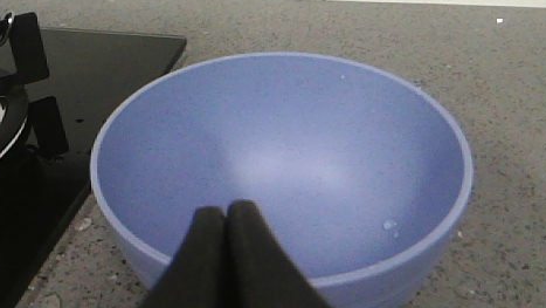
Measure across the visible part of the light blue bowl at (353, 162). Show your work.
Actual size ≈ 13.9 cm
Opposite edges: (96, 143), (460, 214)
Size in the image = √((460 − 96)² + (214 − 143)²) = 371 px
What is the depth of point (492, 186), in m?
0.308
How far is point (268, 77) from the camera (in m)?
0.292
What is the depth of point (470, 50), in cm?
43.7
